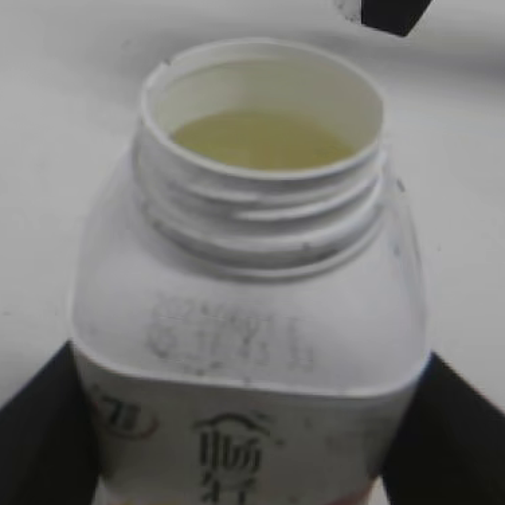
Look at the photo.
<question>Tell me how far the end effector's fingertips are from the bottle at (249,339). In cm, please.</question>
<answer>Around 3.7cm</answer>
